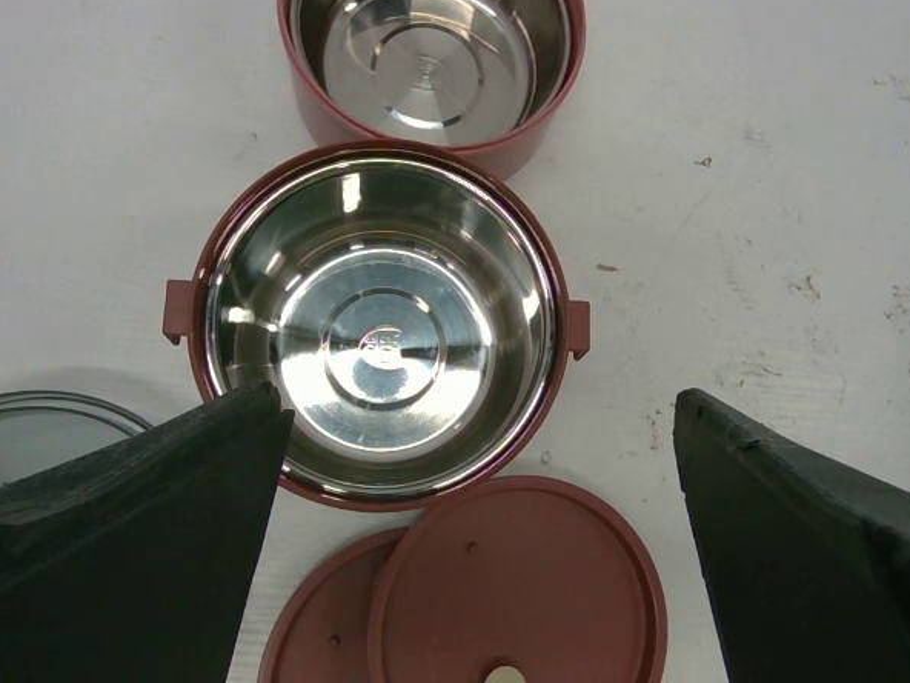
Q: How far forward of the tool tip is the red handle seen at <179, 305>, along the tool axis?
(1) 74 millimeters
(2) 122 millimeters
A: (1)
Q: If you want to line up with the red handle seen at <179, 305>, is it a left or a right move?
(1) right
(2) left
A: (2)
